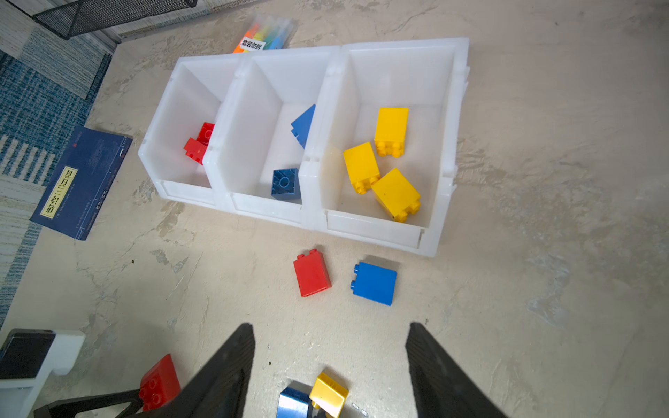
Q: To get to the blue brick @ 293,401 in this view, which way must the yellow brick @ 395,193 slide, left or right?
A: left
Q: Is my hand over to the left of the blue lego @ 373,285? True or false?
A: True
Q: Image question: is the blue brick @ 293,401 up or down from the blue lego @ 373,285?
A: down
